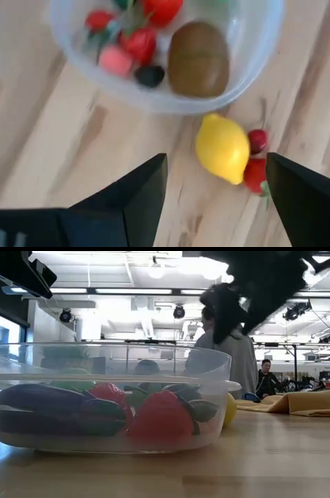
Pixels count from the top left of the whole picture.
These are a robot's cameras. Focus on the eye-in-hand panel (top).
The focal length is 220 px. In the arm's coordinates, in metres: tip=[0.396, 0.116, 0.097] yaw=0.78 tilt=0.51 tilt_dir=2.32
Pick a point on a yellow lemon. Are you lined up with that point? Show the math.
Yellow lemon: pixel (222, 149)
Where the gripper would land: (210, 161)
Offset right in the picture ≈ 0.009 m
Offset up in the picture ≈ 0.009 m
Picture right, in the arm's axes = (cos(yaw), sin(yaw)) = (cos(0.78), sin(0.78)) = (0.711, 0.703)
Picture up, in the arm's axes = (-sin(yaw), cos(yaw)) = (-0.703, 0.711)
Move = offset right * picture right + offset up * picture up = 0.009 * (0.711, 0.703) + 0.009 * (-0.703, 0.711) = (0.000, 0.013) m
New position = tip + move = (0.396, 0.116) + (0.000, 0.013) = (0.396, 0.129) m
Distance to move = sqrt(0.000^2 + 0.013^2) = 0.013 m
Lined up (within 0.02 m)? 0.013 < 0.02, so yes
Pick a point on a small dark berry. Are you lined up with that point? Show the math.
Small dark berry: pixel (150, 75)
Where the gripper would land: (210, 161)
Offset right in the picture ≈ -0.050 m
Offset up in the picture ≈ 0.070 m
Picture right, in the arm's axes = (cos(yaw), sin(yaw)) = (cos(0.78), sin(0.78)) = (0.711, 0.703)
Picture up, in the arm's axes = (-sin(yaw), cos(yaw)) = (-0.703, 0.711)
Move = offset right * picture right + offset up * picture up = -0.050 * (0.711, 0.703) + 0.070 * (-0.703, 0.711) = (-0.085, 0.015) m
New position = tip + move = (0.396, 0.116) + (-0.085, 0.015) = (0.311, 0.131) m
Distance to move = sqrt((-0.085)^2 + 0.015^2) = 0.086 m
Lined up (within 0.02 m)? 0.086 >= 0.02, so no
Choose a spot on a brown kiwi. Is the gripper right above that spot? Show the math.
Brown kiwi: pixel (198, 60)
Where the gripper would land: (210, 161)
Offset right in the picture ≈ -0.010 m
Offset up in the picture ≈ 0.073 m
Picture right, in the arm's axes = (cos(yaw), sin(yaw)) = (cos(0.78), sin(0.78)) = (0.711, 0.703)
Picture up, in the arm's axes = (-sin(yaw), cos(yaw)) = (-0.703, 0.711)
Move = offset right * picture right + offset up * picture up = -0.010 * (0.711, 0.703) + 0.073 * (-0.703, 0.711) = (-0.058, 0.045) m
New position = tip + move = (0.396, 0.116) + (-0.058, 0.045) = (0.338, 0.161) m
Distance to move = sqrt((-0.058)^2 + 0.045^2) = 0.073 m
Lined up (within 0.02 m)? 0.073 >= 0.02, so no
